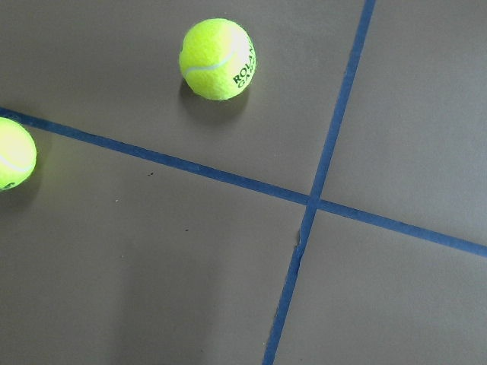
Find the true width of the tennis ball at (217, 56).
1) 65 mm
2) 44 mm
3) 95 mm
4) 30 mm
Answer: 1) 65 mm
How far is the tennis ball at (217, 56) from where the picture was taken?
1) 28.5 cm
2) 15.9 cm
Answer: 1) 28.5 cm
